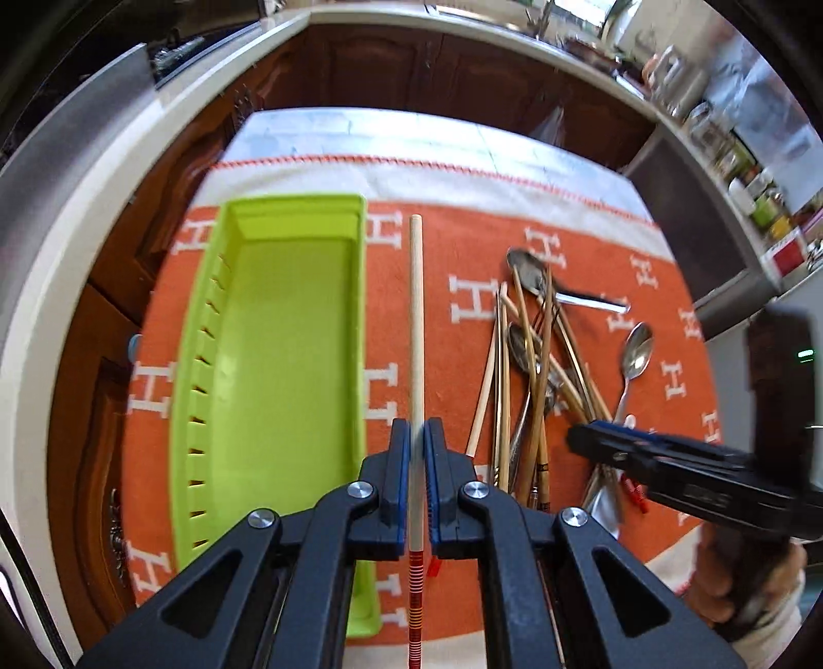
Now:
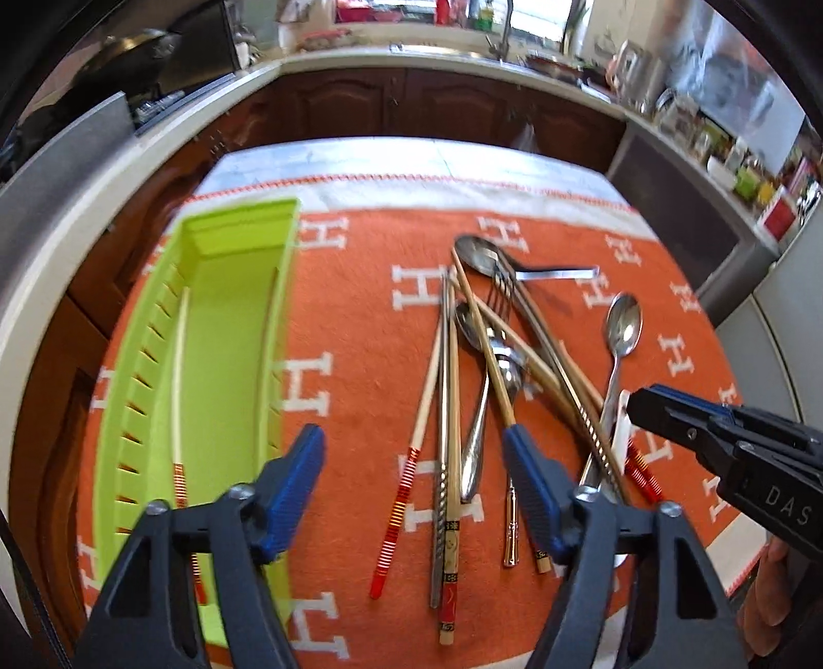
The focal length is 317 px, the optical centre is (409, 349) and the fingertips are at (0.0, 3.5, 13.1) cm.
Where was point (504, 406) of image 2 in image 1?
[539, 420]
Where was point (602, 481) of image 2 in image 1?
[602, 488]
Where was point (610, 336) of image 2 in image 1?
[625, 362]
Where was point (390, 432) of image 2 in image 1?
[450, 440]
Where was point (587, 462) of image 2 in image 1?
[594, 472]
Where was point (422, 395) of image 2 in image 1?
[477, 408]
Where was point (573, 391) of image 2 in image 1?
[592, 410]
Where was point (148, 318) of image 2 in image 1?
[199, 318]
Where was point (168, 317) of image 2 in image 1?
[217, 314]
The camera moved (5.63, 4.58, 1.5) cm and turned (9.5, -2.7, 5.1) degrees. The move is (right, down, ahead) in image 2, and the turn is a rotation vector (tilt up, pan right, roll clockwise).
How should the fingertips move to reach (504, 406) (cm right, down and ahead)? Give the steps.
Match in image 1: (539, 420)
Lens distortion: too large to triangulate
Estimated depth ≈ 18.7 cm
Right of the camera ≈ 5.9 cm
Down from the camera ≈ 3.5 cm
Offset = (right, down, depth) − fingertips = (5.9, 3.5, 18.7) − (0.0, 3.5, 13.1) = (5.9, 0.0, 5.6) cm
Would the fingertips close on that exact spot? no
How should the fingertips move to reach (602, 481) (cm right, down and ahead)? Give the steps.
Match in image 1: (602, 488)
Lens distortion: too large to triangulate
Estimated depth ≈ 16.1 cm
Right of the camera ≈ 12.2 cm
Down from the camera ≈ 8.4 cm
Offset = (right, down, depth) − fingertips = (12.2, 8.4, 16.1) − (0.0, 3.5, 13.1) = (12.2, 4.9, 3.0) cm
Would the fingertips close on that exact spot? no
